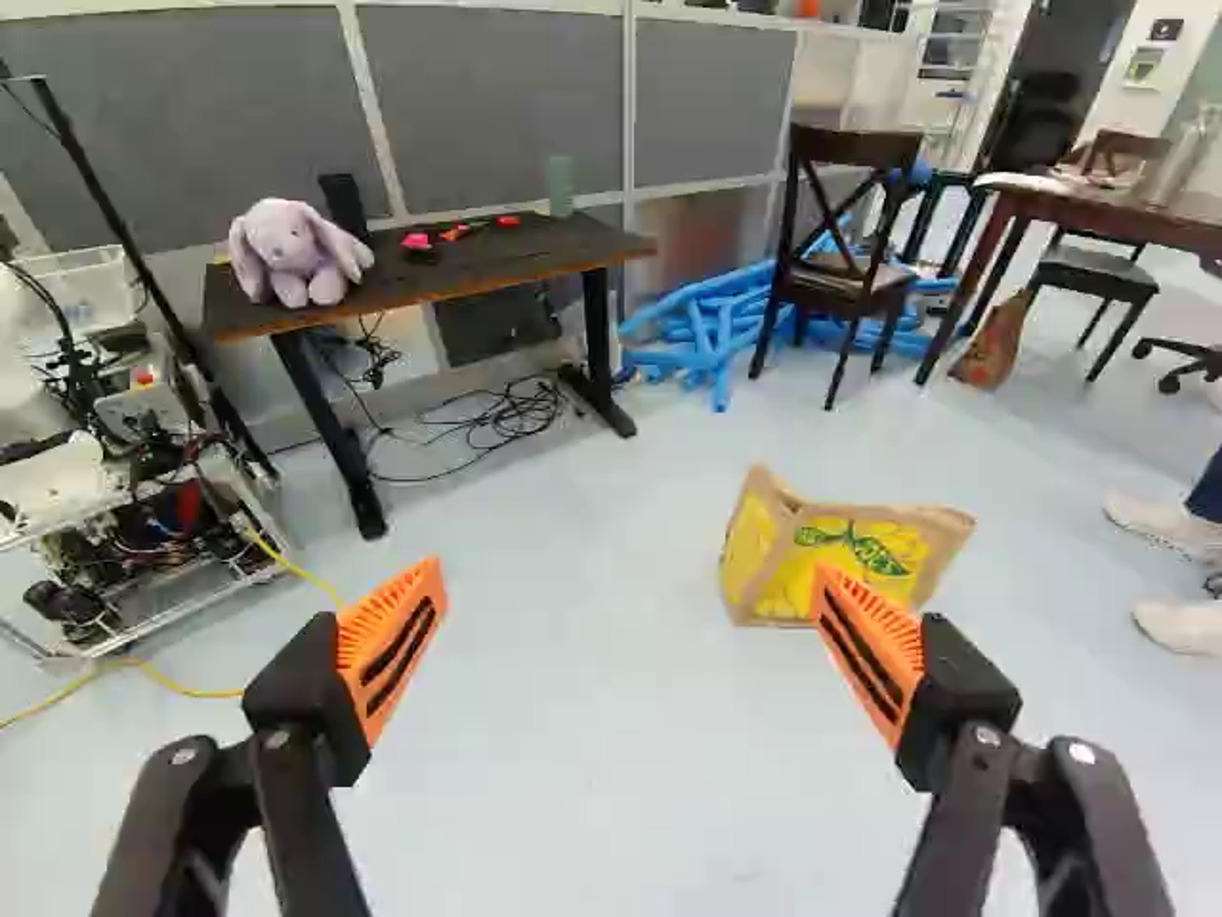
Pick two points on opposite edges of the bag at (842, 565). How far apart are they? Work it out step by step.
Physical size ≈ 47.5 cm
Edges: (726, 540), (935, 586)
Size in the image = √((935 - 726)² + (586 - 540)²) = 214 px
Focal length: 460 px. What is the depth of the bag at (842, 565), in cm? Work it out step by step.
Distance = focal length · physical size / size in the image = 460 · 47.5 / 214 = 102.1 cm
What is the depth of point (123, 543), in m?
0.902
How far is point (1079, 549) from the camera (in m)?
1.288
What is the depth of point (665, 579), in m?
1.212
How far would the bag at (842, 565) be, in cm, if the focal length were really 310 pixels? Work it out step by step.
Distance = focal length · physical size / size in the image = 310 · 47.5 / 214 = 68.8 cm
